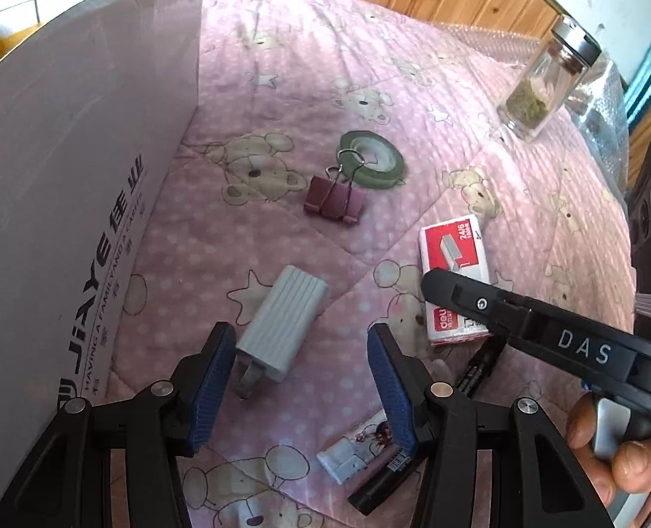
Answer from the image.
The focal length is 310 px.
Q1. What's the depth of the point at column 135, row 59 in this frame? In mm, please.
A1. I'd estimate 74 millimetres.

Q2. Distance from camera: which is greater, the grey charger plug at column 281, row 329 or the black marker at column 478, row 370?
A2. I think the black marker.

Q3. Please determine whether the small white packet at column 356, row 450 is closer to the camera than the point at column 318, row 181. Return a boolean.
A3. true

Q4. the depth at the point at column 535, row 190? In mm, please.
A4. 274 millimetres, roughly.

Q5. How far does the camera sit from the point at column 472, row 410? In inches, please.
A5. I'd say 2.7 inches.

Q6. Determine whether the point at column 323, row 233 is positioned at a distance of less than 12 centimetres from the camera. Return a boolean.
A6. false

